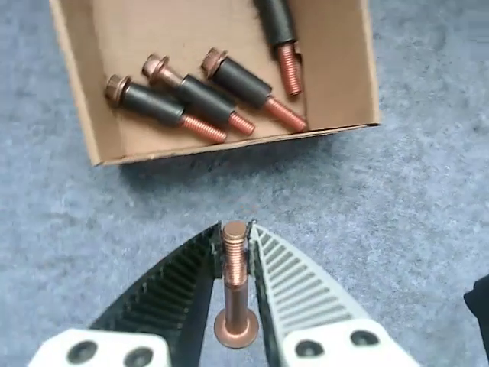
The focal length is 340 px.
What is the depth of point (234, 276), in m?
0.12
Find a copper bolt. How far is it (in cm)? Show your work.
Location: (286, 51)
Edge pixels: (284, 44), (293, 96)
Apparent span = √((293 − 284)² + (96 − 44)²) = 53 px
Physical span ≈ 3.2 cm
Distance from the camera = focal length × physical span ÷ apparent span = 340 × 3.2 ÷ 53 = 20.5 cm
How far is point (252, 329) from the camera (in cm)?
13.1
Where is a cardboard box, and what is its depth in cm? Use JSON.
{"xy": [108, 37], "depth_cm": 21.0}
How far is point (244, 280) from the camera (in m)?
0.12
